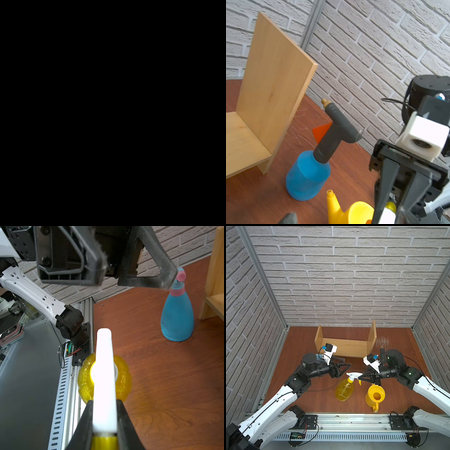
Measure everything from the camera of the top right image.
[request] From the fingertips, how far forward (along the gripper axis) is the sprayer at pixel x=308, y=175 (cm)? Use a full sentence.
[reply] Projected onto the approach axis, the distance from the fingertips to the sprayer at pixel x=308, y=175 comes to 20.2 cm.
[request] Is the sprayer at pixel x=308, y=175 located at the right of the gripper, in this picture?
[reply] No
